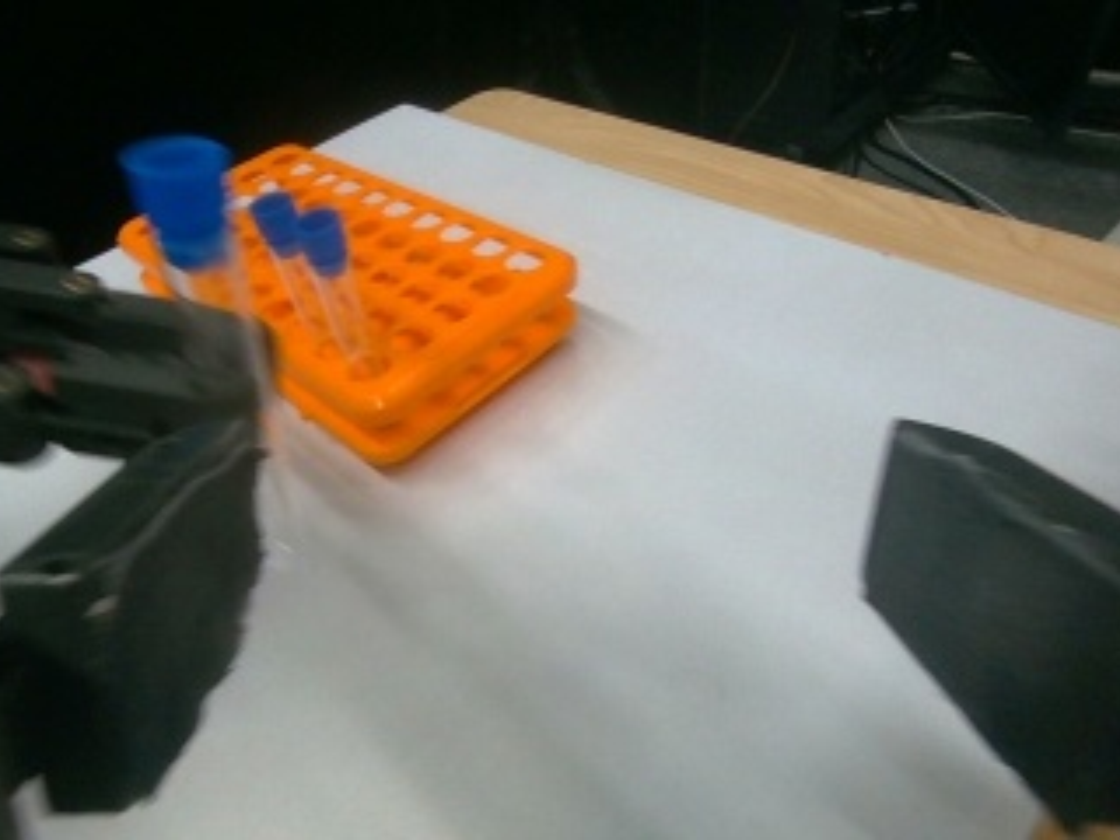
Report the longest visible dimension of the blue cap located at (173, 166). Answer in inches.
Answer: I'd guess 0.9 in.
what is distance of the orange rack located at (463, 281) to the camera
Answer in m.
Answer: 0.333 m or so.
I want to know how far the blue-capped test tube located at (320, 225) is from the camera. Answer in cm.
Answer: Somewhere near 25.5 cm.
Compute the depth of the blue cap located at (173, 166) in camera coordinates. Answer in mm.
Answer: It's about 129 mm away.
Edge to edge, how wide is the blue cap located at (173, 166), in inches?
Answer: It's about 0.6 in across.
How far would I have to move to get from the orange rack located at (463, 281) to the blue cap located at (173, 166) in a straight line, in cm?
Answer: The distance is about 20.9 cm.
